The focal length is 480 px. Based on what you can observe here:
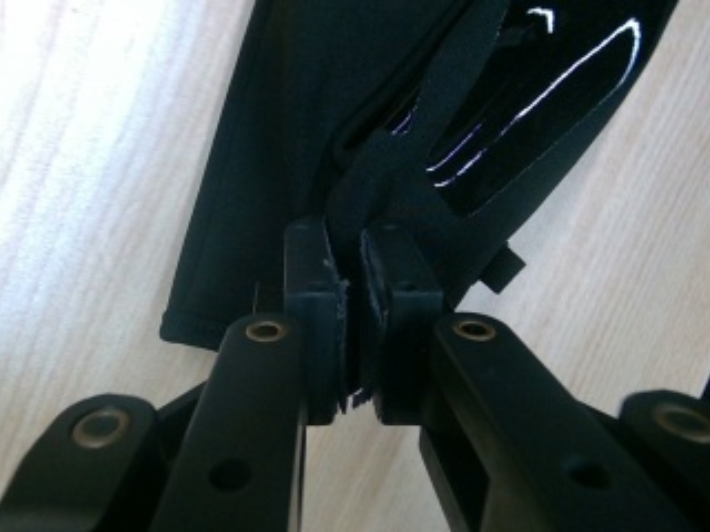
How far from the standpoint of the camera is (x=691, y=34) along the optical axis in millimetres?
160

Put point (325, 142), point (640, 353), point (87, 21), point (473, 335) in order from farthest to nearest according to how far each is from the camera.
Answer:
point (640, 353) > point (87, 21) > point (325, 142) > point (473, 335)

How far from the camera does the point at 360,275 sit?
0.322 ft

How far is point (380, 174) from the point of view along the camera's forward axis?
10.3cm

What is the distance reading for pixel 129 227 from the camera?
131 millimetres

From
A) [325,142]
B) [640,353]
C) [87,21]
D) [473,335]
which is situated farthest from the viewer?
[640,353]

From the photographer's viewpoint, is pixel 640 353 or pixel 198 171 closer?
pixel 198 171

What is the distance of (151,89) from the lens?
13.2 centimetres

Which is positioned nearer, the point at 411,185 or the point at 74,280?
the point at 411,185

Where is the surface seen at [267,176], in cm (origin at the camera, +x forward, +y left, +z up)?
(11.7, 2.2, 2.2)

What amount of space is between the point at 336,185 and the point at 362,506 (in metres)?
0.098

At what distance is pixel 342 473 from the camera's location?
0.143 metres

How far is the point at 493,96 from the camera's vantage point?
121 mm

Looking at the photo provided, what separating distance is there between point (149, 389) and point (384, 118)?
9.8 cm

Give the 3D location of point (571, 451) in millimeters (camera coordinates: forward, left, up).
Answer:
(55, -24, -20)

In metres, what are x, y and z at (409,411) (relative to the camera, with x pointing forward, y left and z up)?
(0.088, -0.010, -0.026)

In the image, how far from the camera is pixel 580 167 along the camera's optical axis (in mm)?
155

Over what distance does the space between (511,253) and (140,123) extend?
0.108 m

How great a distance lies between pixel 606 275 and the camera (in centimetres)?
15.7

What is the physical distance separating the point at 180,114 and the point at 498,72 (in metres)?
0.086

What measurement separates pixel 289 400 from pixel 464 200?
6.4 centimetres

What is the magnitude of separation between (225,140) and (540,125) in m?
0.081
